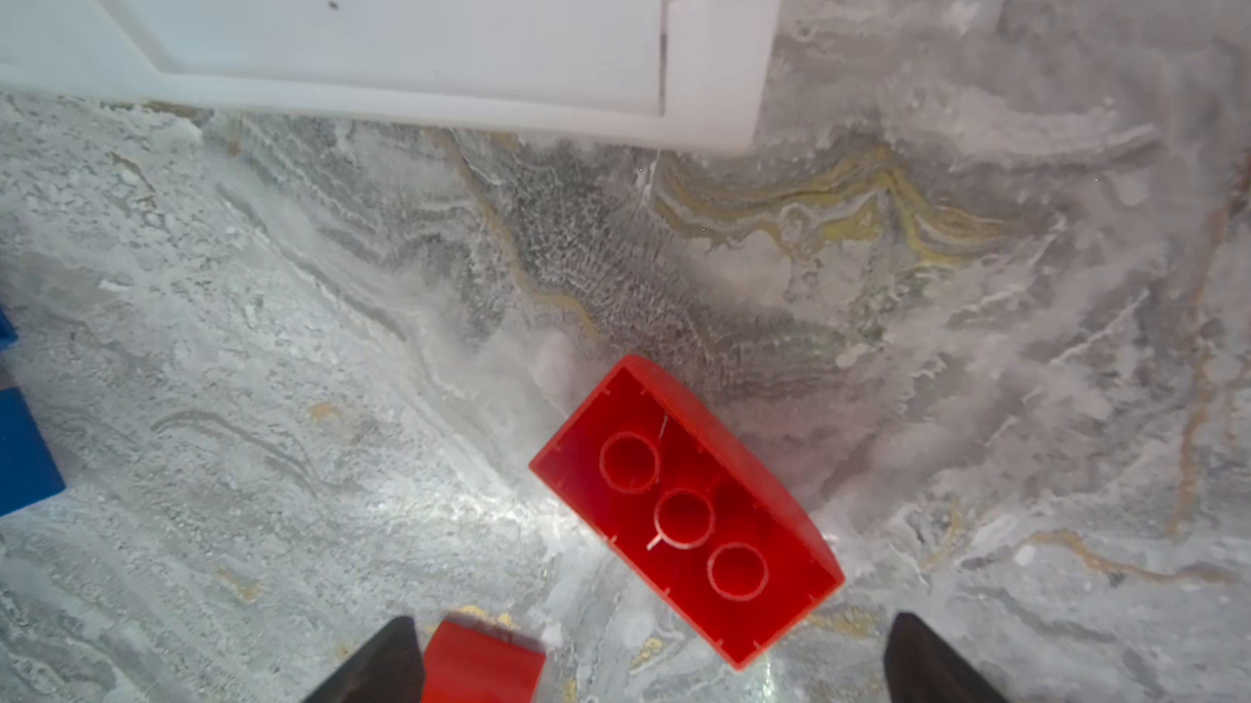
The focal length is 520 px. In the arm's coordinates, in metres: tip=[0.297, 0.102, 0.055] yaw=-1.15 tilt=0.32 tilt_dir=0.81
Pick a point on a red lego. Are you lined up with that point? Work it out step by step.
Red lego: at (647, 463)
Where the gripper would land: (655, 575)
Offset right in the picture ≈ -0.001 m
Offset up in the picture ≈ 0.024 m
Picture right, in the arm's axes = (cos(yaw), sin(yaw)) = (cos(-1.15), sin(-1.15)) = (0.408, -0.913)
Picture up, in the arm's axes = (-sin(yaw), cos(yaw)) = (0.913, 0.408)
Move = offset right × picture right + offset up × picture up = -0.001 × (0.408, -0.913) + 0.024 × (0.913, 0.408) = (0.022, 0.011) m
Goal = tip + move = (0.297, 0.102) + (0.022, 0.011) = (0.319, 0.113) m
Length of the move = √(0.022² + 0.011²) = 0.025 m
Lined up (within 0.02 m)? 0.025 ≥ 0.02, so no
